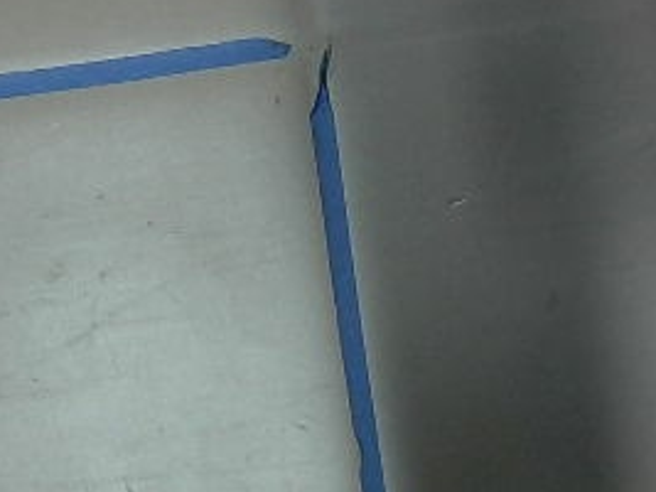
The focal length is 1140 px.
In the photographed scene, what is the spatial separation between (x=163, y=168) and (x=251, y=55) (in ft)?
0.193

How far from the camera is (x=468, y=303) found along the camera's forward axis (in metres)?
0.474

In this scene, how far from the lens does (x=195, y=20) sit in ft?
1.528

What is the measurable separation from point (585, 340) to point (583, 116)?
93 mm

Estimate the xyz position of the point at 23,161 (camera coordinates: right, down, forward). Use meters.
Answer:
(-0.126, -0.035, 0.473)

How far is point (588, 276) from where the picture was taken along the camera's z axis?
47.1 centimetres

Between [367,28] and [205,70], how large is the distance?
6.8 centimetres

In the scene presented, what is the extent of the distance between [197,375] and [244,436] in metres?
0.033

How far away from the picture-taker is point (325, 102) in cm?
46.7

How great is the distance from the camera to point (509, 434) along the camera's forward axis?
18.85 inches

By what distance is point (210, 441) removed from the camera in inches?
19.01

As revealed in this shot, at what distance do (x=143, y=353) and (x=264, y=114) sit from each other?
0.368ft

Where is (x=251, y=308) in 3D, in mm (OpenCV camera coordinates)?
(-32, 26, 477)

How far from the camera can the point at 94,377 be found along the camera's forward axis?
482 millimetres

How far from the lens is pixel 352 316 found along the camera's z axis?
18.73 inches

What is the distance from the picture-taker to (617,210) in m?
0.468

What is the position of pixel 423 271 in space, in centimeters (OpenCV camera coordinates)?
(4.0, 1.1, 47.3)

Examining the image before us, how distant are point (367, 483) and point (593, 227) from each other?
0.144 meters
